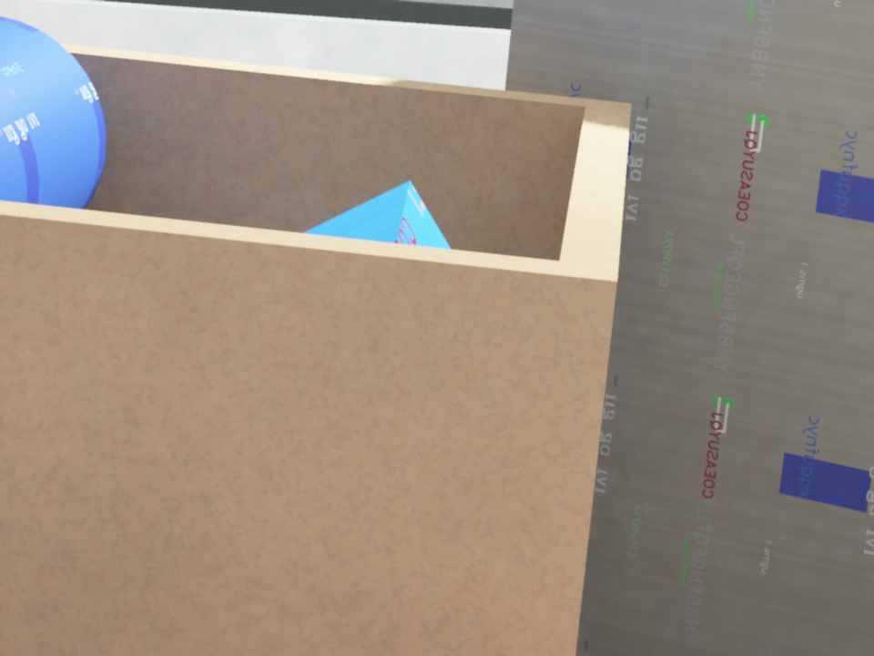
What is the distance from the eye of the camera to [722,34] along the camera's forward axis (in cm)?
75.4

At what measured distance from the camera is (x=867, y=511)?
2.502 ft

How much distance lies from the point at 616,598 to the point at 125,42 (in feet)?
4.05

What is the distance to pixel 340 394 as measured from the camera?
568mm

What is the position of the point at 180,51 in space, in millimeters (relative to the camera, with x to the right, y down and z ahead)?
(-178, -192, 1981)

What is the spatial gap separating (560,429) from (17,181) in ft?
0.48

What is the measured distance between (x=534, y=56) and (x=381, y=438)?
232 mm

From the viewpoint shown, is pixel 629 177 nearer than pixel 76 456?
No

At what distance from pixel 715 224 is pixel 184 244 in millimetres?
238

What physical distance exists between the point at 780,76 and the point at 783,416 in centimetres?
9.2

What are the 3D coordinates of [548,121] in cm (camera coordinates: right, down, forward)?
(2.9, -5.4, 74.2)

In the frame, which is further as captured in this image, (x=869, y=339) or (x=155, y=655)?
(x=869, y=339)

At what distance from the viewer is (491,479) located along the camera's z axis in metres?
0.57

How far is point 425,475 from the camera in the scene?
571 mm

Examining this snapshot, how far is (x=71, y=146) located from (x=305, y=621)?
163mm

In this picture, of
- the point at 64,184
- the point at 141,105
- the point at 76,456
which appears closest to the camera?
the point at 76,456

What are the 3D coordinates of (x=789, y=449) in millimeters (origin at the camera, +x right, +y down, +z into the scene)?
(95, 33, 769)

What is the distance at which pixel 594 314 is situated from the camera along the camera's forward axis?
1.837 ft

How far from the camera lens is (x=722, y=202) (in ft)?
2.50

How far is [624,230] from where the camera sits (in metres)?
0.78

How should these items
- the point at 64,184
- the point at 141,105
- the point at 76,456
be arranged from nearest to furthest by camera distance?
the point at 76,456
the point at 64,184
the point at 141,105

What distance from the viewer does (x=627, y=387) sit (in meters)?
0.79
